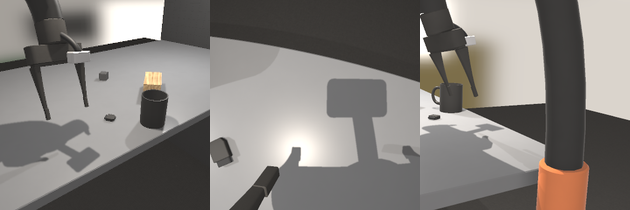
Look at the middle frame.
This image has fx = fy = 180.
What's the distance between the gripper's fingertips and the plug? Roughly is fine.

approximately 17cm

